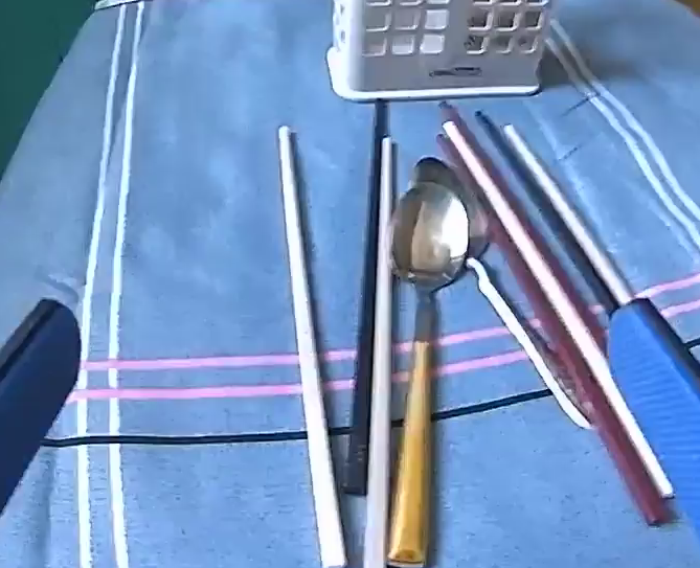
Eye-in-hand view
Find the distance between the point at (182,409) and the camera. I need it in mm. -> 250 millimeters
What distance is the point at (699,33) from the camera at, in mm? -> 471 millimeters
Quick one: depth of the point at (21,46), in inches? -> 32.3 inches
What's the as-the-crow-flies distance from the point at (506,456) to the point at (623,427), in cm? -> 5.2 centimeters
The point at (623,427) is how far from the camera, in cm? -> 25.1 centimeters
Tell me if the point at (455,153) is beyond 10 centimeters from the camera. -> Yes
